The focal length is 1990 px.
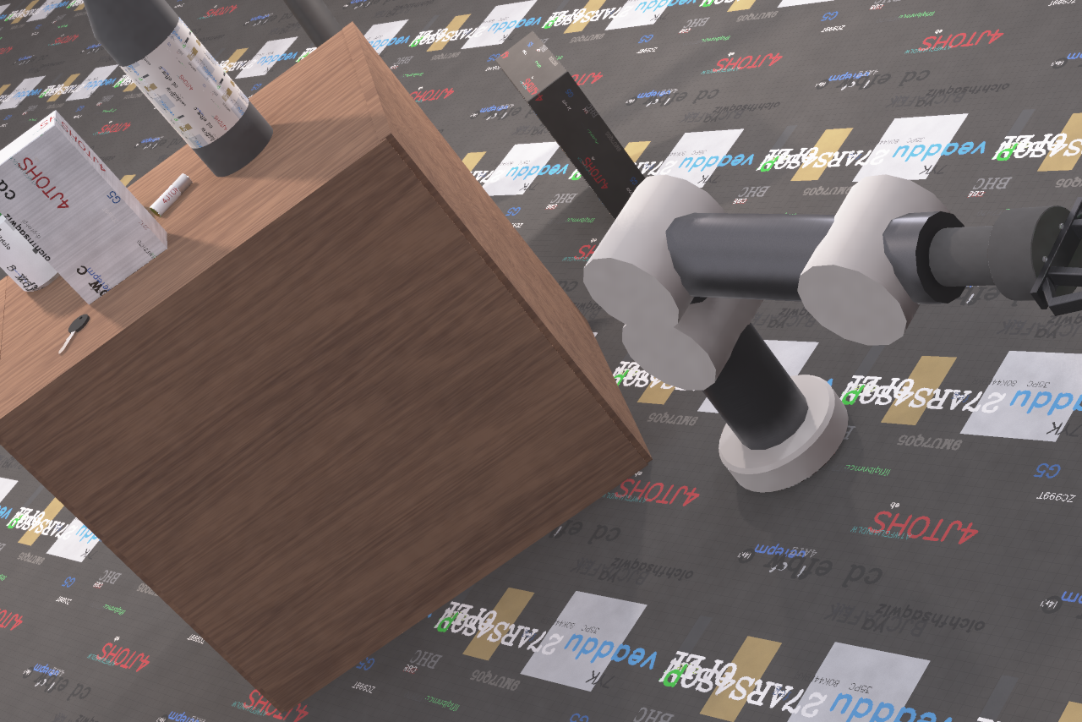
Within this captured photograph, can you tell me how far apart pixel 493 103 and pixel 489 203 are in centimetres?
77.3

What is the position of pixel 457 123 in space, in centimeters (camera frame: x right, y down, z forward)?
(-12.4, -35.5, 296.6)

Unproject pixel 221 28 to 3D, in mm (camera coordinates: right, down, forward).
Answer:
(-634, -661, 3949)

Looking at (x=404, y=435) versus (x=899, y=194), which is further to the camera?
(x=404, y=435)

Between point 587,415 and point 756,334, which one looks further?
point 587,415

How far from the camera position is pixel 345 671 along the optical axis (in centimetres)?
212.2

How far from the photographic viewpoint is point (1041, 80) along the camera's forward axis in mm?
2155

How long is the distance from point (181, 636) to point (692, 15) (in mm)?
1103

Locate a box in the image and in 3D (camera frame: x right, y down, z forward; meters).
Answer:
(75, 209), at (-0.450, -0.147, 1.924)

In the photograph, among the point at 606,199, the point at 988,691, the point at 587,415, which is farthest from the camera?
the point at 606,199

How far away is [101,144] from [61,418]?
2.049 metres

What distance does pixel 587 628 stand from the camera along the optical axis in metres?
1.937

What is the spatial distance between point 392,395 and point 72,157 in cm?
38.4

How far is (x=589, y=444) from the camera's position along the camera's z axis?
2045mm

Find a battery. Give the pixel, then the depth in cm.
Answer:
(171, 194), 203.4 cm

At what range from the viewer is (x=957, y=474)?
5.866ft

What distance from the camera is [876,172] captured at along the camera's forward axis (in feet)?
7.270

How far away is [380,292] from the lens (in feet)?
6.284

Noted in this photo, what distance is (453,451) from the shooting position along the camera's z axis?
2.017 m
